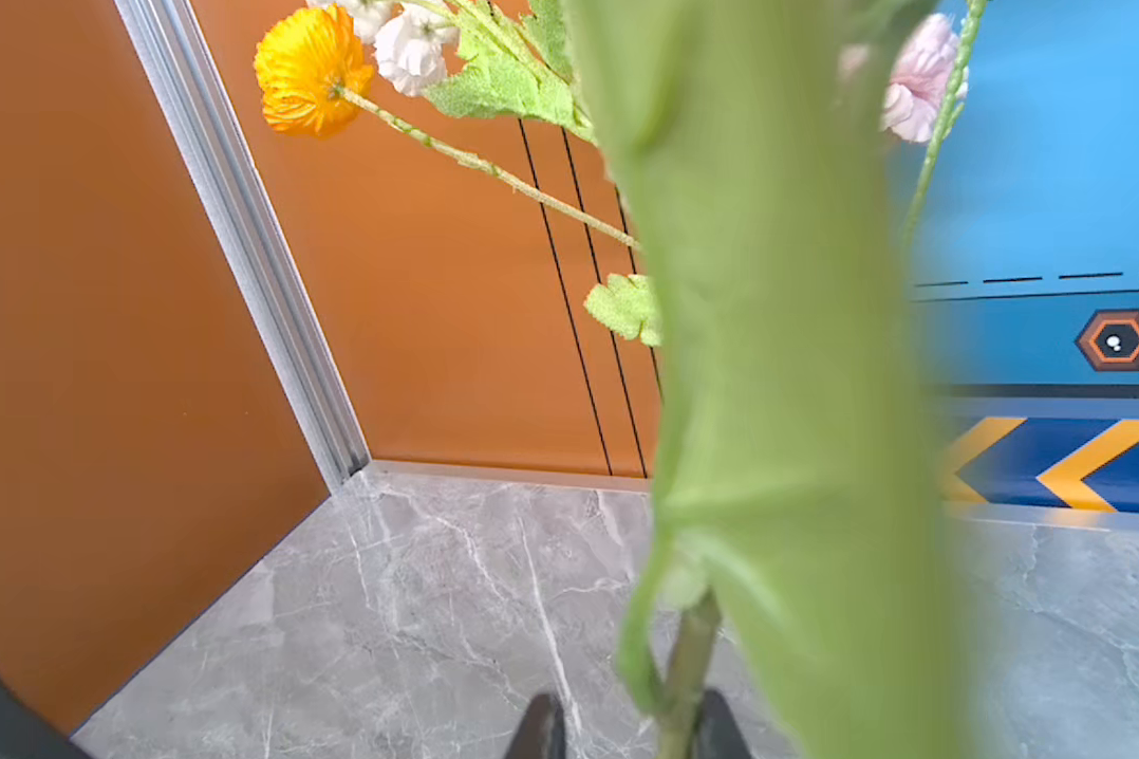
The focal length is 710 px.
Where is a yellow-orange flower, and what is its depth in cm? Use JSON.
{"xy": [313, 59], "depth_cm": 34.0}
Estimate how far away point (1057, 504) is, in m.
0.53
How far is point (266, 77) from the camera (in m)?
0.34
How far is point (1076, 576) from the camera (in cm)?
44.8
